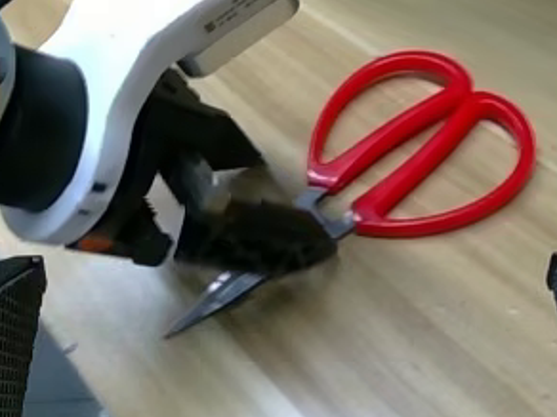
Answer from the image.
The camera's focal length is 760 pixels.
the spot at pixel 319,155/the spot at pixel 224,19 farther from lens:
the spot at pixel 319,155
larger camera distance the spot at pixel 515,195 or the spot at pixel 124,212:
the spot at pixel 515,195
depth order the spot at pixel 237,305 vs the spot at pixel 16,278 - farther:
the spot at pixel 237,305
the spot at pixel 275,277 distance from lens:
27 cm
